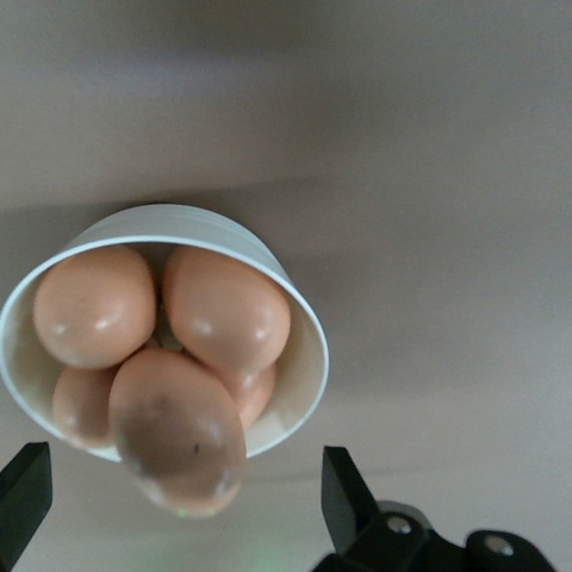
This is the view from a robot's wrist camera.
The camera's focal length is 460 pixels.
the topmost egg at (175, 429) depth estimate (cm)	14.3
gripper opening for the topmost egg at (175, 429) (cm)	4.0
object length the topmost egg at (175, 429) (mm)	58
